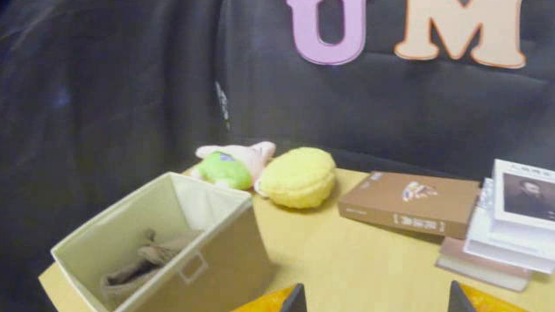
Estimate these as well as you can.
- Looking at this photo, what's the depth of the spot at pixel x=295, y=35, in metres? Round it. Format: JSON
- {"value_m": 0.90}
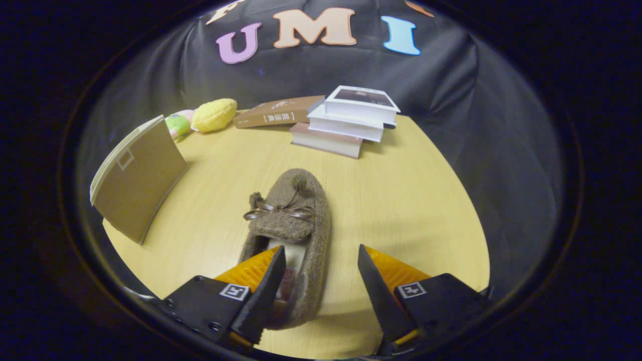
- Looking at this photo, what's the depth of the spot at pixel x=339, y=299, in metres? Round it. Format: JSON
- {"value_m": 0.16}
